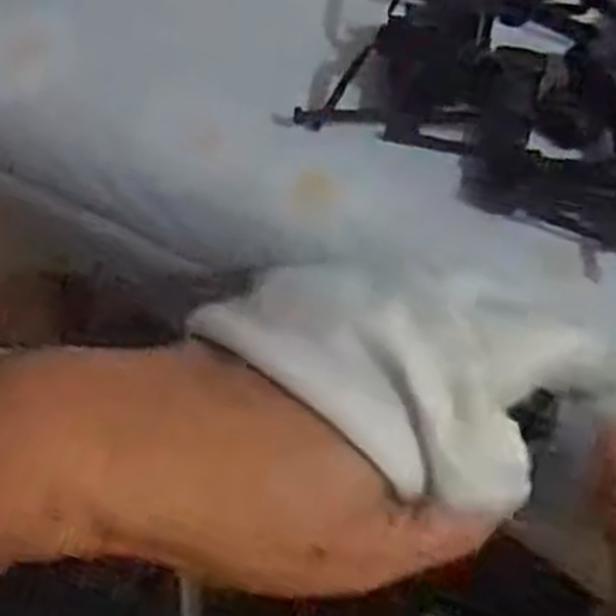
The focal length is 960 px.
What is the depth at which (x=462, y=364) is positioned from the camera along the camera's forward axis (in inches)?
9.82

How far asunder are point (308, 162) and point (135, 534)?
6.51 inches

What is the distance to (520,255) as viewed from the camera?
34.5 centimetres

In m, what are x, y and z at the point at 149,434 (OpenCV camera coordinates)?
(-0.041, 0.032, 0.247)

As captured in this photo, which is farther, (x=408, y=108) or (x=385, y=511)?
(x=408, y=108)

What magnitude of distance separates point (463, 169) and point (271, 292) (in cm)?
12.0

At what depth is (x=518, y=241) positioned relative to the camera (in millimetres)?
348

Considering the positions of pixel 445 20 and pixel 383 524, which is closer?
pixel 383 524

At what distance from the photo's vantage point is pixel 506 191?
35.6 cm

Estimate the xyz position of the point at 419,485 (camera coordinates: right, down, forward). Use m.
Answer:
(0.027, 0.044, 0.250)

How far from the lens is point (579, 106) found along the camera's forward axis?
359 millimetres

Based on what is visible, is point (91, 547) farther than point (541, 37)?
No

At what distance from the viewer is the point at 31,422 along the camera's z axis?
245 mm

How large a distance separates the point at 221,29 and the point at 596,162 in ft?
0.497

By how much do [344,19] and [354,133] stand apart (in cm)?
5.5

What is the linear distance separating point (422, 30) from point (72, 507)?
229mm

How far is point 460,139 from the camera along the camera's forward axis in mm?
363

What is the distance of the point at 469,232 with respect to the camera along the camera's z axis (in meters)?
0.350

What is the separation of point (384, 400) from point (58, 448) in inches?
3.29

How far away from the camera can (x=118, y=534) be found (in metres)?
0.246

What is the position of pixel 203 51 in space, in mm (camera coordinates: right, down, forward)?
(-41, -102, 372)
